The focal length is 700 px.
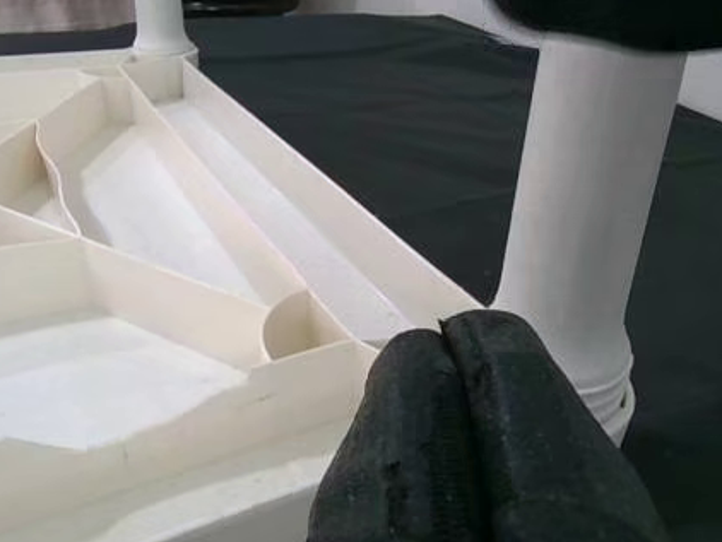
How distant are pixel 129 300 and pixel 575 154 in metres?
0.179

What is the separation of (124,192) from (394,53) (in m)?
0.522

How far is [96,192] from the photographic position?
14.42 inches

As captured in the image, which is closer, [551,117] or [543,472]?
[543,472]

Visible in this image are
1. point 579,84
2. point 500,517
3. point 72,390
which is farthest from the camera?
point 72,390

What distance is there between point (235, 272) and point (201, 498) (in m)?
0.138

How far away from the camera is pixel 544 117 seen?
0.175 metres

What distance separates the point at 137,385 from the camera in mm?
244

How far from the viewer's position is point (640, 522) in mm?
60

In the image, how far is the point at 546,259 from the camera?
0.612 feet

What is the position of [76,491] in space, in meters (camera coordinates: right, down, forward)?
(-0.066, 0.051, 0.167)

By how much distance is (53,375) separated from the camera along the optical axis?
249mm

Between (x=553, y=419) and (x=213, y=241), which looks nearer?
(x=553, y=419)

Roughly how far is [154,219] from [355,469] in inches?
11.44

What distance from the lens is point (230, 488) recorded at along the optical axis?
17.5 cm

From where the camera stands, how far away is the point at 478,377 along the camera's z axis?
2.95 inches

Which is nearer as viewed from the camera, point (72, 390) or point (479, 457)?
point (479, 457)

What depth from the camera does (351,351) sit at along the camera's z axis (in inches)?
7.63

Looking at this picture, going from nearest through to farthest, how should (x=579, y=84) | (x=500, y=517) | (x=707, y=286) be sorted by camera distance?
(x=500, y=517), (x=579, y=84), (x=707, y=286)

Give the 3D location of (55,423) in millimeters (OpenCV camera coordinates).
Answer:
(-96, 48, 228)

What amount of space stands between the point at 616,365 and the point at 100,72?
429 mm

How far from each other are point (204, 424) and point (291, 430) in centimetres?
2.5

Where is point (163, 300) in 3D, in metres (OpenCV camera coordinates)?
(-0.073, 0.011, 0.264)
